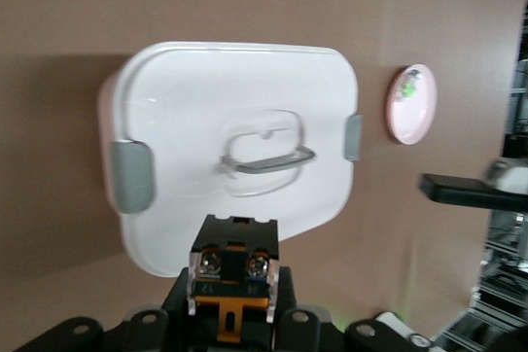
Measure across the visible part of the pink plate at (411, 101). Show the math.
Physical span ≈ 18.3 cm
Edge pixels: (403, 143), (419, 64)
Span in pixels = sqrt((419 - 403)^2 + (143 - 64)^2) = 81 px
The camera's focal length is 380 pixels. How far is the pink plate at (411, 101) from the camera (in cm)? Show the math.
Distance from the camera = focal length * physical span / span in pixels = 380 * 18.3 / 81 = 85.9 cm
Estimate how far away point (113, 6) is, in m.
0.445
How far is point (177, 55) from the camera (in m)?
0.343
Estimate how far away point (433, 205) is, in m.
1.061
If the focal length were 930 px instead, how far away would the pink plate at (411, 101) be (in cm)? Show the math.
Distance from the camera = focal length * physical span / span in pixels = 930 * 18.3 / 81 = 210.1 cm
